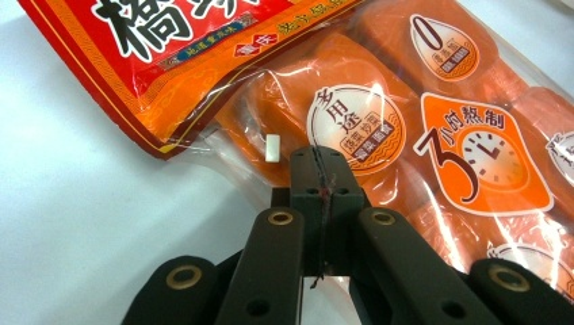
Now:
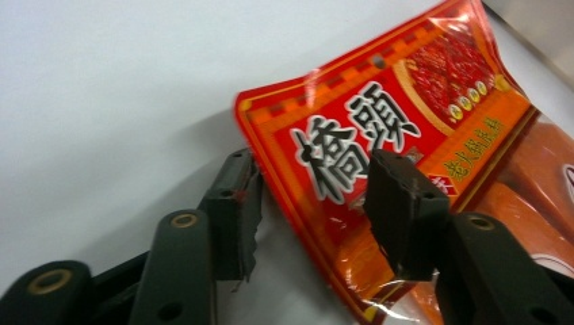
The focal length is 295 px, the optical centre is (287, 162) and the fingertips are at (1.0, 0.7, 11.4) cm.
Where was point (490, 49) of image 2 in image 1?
out of view
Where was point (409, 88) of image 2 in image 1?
out of view
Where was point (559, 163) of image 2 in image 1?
[408, 13]
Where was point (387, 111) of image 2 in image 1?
out of view
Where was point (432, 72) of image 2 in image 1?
out of view
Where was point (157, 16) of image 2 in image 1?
out of view
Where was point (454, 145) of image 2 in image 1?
[297, 10]
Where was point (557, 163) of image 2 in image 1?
[405, 13]
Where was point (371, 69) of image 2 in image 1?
out of view
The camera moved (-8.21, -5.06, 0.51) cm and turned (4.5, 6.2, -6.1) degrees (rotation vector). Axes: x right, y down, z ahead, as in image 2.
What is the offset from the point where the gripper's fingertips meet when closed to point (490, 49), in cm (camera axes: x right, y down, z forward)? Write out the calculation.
Match in image 1: out of view, so can't triangulate
Depth ≈ 18.0 cm
Right of the camera ≈ 12.6 cm
Down from the camera ≈ -7.0 cm
From the fingertips = (right, down, depth) − fingertips = (12.6, -7.0, 18.0) − (1.0, 0.7, 11.4) = (11.6, -7.7, 6.6) cm
Would closing now pinch that exact spot? no
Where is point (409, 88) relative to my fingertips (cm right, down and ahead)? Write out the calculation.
Match in image 1: out of view, so can't triangulate
Depth ≈ 14.4 cm
Right of the camera = (x − centre x) × depth / focal length = (409 − 287) × 14.4 / 295 = 6.0 cm
Down from the camera = (y − centre y) × depth / focal length = (88 − 162) × 14.4 / 295 = -3.6 cm
From the fingertips = (right, down, depth) − fingertips = (6.0, -3.6, 14.4) − (1.0, 0.7, 11.4) = (5.0, -4.3, 3.0) cm
Would closing now pinch that exact spot? no
